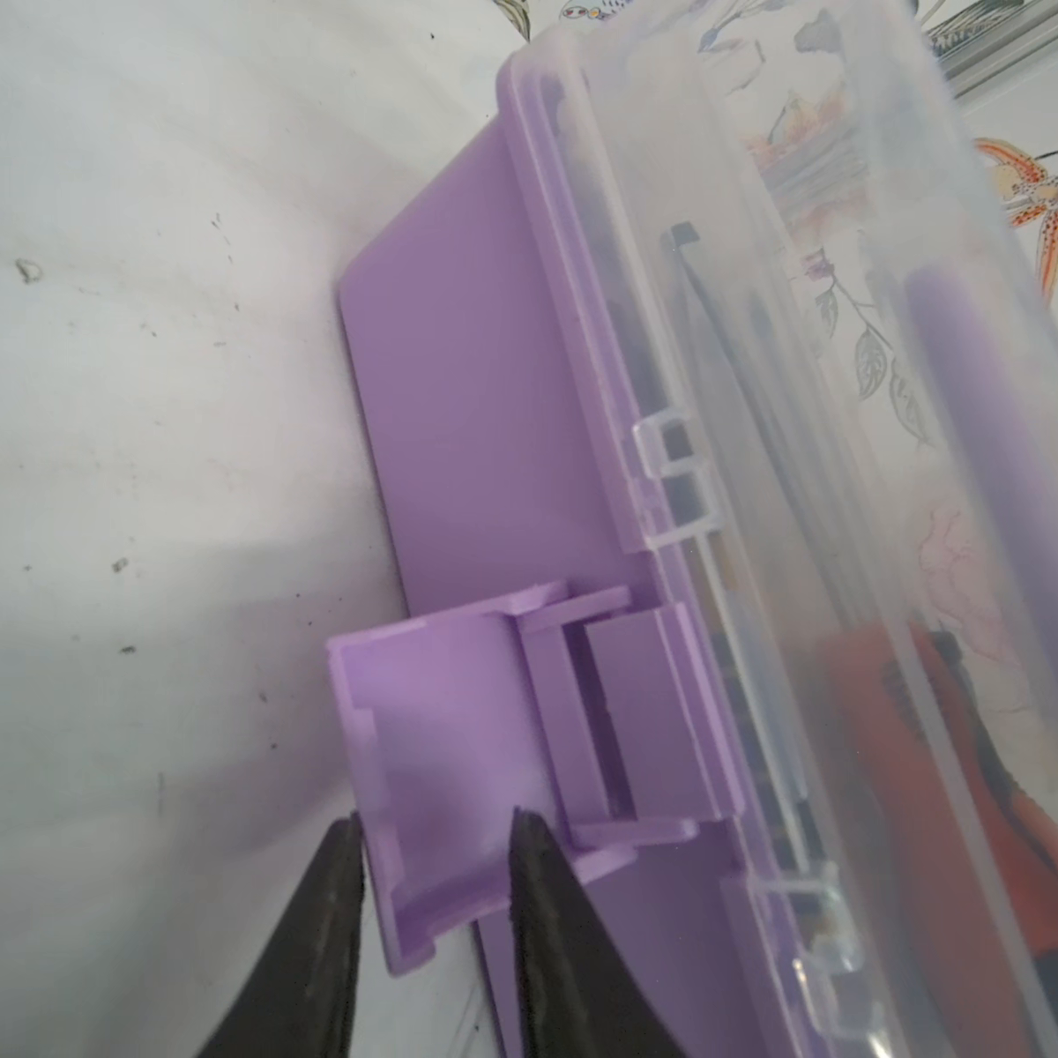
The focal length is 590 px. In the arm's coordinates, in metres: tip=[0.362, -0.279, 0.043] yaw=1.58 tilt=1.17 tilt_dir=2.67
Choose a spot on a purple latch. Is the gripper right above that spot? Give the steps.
Purple latch: at (428, 733)
Where the gripper would land: (424, 858)
Error right in the picture: about -0.002 m
Error up in the picture: about 0.017 m
Picture right, in the arm's axes = (cos(yaw), sin(yaw)) = (cos(1.58), sin(1.58)) = (-0.009, 1.000)
Picture up, in the arm's axes = (-sin(yaw), cos(yaw)) = (-1.000, -0.009)
Move = error right * picture right + error up * picture up = -0.002 * (-0.009, 1.000) + 0.017 * (-1.000, -0.009) = (-0.017, -0.002) m
New position = tip + move = (0.362, -0.279) + (-0.017, -0.002) = (0.345, -0.281) m
Distance to move = sqrt((-0.017)^2 + (-0.002)^2) = 0.017 m
Lined up (within 0.02 m)? 0.017 < 0.02, so yes
